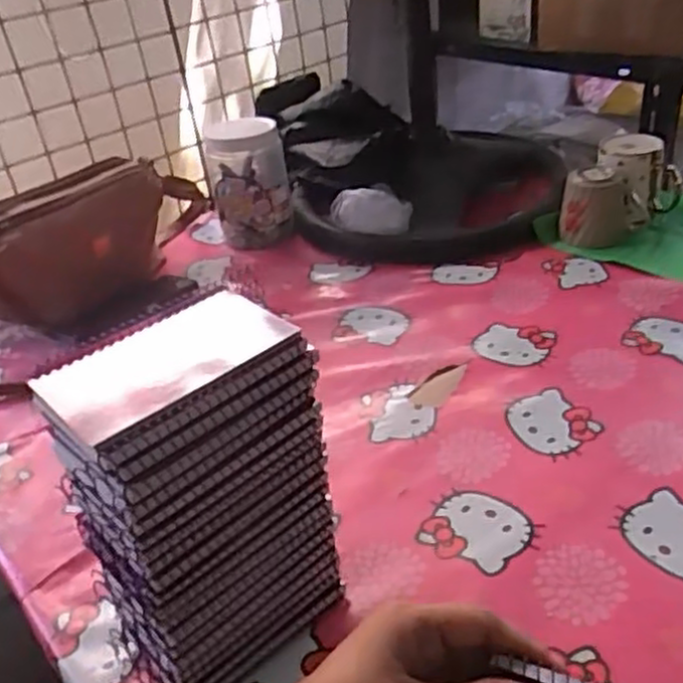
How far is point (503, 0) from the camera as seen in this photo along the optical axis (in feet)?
3.71

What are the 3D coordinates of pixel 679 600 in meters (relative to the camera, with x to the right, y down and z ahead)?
(0.231, 0.176, 0.504)

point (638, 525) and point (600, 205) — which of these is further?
point (600, 205)

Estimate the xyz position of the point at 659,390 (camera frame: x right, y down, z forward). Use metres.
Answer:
(0.294, 0.046, 0.680)

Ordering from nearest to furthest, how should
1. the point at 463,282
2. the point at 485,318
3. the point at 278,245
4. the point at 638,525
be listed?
the point at 638,525
the point at 485,318
the point at 463,282
the point at 278,245

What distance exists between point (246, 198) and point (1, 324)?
0.33 m

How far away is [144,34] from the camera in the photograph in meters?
1.02

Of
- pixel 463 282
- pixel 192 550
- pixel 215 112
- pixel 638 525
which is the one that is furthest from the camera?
pixel 215 112

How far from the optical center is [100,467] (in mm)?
379

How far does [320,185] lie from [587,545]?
0.67 m

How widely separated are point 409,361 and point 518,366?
0.11 m

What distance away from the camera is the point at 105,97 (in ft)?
3.35

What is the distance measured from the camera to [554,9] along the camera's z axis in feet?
3.48

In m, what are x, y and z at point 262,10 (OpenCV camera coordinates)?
(-0.119, -0.501, 1.142)

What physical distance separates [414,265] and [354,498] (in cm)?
38.5

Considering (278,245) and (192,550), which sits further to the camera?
(278,245)

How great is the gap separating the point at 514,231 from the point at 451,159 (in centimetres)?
18.6

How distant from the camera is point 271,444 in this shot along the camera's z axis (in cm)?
44.8

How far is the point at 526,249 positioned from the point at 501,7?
454 millimetres

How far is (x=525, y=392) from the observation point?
0.71 metres

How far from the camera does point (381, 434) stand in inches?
27.04

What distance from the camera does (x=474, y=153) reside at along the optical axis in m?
1.07

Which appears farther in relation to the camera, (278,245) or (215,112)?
(215,112)
